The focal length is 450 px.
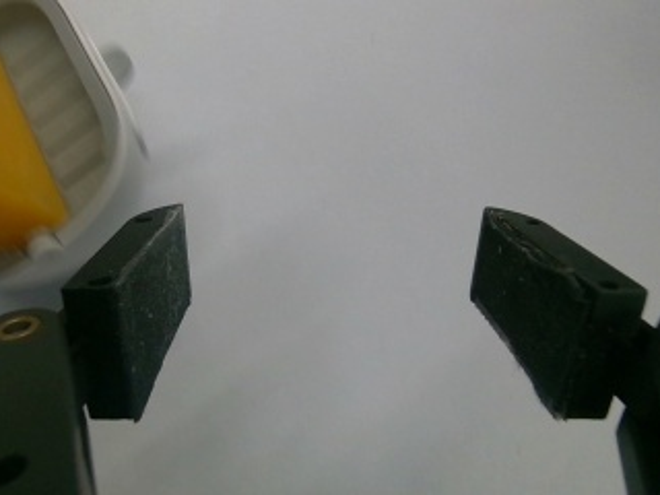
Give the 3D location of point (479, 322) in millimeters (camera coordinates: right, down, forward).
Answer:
(71, 36, 219)

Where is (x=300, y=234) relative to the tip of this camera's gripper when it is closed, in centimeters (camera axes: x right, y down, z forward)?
(-1.3, -0.2, 11.1)

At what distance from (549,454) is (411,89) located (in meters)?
0.22

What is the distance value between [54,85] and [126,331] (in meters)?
0.16

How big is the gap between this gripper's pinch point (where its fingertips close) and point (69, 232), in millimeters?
95

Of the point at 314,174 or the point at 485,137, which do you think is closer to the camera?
the point at 314,174

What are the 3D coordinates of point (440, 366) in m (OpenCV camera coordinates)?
(0.049, 0.053, 0.203)

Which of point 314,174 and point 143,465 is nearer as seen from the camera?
point 143,465

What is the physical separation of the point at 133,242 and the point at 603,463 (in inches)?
8.40

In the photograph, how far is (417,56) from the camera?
0.31m

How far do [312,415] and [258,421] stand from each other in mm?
21

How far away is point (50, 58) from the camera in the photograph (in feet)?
0.62

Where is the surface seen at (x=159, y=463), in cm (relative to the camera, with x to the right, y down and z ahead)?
(-6.1, 7.7, 15.6)

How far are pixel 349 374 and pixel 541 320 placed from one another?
0.11 metres

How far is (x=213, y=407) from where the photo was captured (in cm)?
17.0

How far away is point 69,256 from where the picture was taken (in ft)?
0.49

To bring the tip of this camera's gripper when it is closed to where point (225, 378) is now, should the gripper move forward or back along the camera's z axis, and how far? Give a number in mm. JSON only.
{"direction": "forward", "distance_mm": 69}

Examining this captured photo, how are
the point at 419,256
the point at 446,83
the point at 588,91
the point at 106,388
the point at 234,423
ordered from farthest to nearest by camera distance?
the point at 588,91 > the point at 446,83 > the point at 419,256 > the point at 234,423 > the point at 106,388

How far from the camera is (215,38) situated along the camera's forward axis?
27.6cm

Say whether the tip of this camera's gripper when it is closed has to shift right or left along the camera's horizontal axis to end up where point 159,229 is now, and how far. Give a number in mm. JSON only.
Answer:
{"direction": "left", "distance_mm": 35}

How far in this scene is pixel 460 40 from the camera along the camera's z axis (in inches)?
13.17

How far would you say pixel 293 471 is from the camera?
166mm

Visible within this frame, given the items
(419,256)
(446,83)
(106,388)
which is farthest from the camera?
(446,83)

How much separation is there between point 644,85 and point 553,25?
0.08 metres

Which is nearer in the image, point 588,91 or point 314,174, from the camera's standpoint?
point 314,174

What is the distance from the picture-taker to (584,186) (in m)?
0.28

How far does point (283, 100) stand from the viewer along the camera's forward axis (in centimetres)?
26.2
